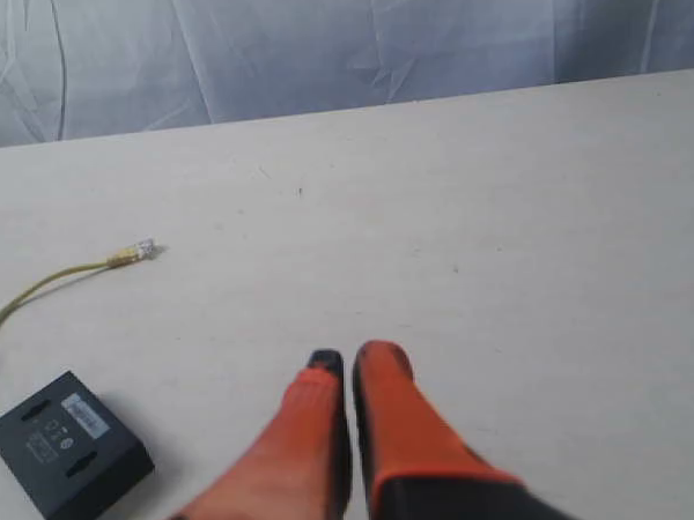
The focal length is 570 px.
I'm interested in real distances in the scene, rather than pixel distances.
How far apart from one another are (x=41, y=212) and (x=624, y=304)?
52.4cm

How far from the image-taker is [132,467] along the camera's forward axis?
304 mm

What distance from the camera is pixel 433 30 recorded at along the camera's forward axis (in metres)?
0.714

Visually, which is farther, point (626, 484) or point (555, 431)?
point (555, 431)

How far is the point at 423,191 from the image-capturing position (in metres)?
0.507

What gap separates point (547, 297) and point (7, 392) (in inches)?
14.14

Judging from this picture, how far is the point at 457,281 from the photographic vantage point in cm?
40.6

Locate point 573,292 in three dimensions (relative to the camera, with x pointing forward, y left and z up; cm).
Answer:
(38.4, -15.1, -2.2)

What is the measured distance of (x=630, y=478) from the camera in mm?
280

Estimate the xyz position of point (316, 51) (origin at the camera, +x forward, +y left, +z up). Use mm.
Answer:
(740, 40, 274)

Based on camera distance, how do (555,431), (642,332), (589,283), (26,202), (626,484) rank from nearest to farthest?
1. (626,484)
2. (555,431)
3. (642,332)
4. (589,283)
5. (26,202)

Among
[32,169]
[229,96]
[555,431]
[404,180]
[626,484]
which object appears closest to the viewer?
[626,484]

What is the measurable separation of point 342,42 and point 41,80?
427 millimetres

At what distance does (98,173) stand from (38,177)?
7.1 centimetres

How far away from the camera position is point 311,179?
21.66 inches

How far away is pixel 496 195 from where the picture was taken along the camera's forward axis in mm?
487

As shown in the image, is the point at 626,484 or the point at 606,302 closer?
the point at 626,484

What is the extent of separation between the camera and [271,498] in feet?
0.223

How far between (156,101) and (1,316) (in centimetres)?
44.8

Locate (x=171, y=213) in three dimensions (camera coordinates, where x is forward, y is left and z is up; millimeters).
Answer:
(532, 164, 44)

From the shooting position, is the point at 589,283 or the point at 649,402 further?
the point at 589,283

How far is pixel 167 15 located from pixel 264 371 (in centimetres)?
55.3

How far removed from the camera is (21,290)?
465 millimetres
